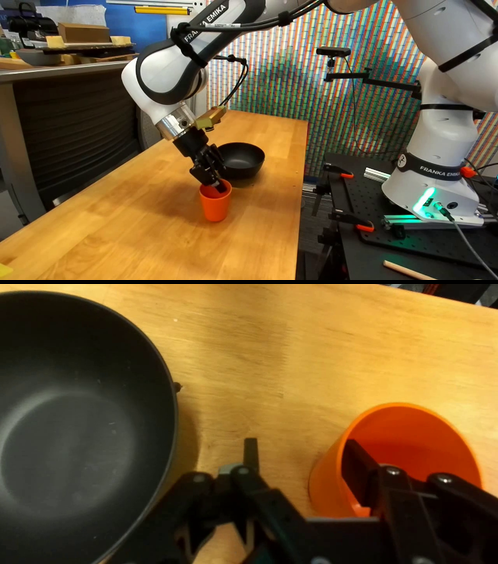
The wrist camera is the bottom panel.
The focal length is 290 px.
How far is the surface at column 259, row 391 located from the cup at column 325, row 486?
Just about 10.9 cm.
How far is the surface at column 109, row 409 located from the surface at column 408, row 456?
Just about 22.1 cm.
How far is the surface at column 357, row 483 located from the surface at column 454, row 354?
Just about 21.9 cm.
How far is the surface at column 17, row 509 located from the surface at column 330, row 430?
Just about 24.0 cm.
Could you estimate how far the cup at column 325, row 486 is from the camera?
Somewhere near 16.8 cm.
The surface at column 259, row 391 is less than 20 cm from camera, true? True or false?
False.
